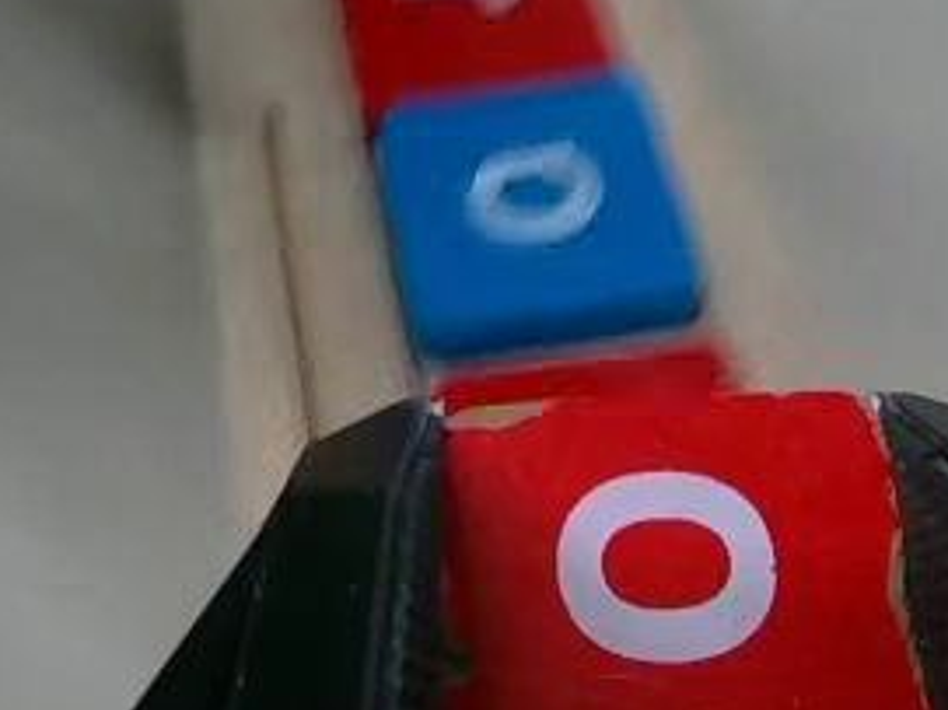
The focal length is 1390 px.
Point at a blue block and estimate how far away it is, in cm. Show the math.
Pixel: (536, 232)
Opposite edges: (390, 241), (676, 194)
Apparent size = sqrt((676 - 390)**2 + (241 - 194)**2) = 290 px
Actual size ~ 3.0 cm
Distance from the camera = focal length * actual size / apparent size = 1390 * 3.0 / 290 = 14.4 cm
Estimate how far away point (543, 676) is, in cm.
8.6
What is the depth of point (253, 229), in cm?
15.0
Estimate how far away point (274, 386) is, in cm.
13.9
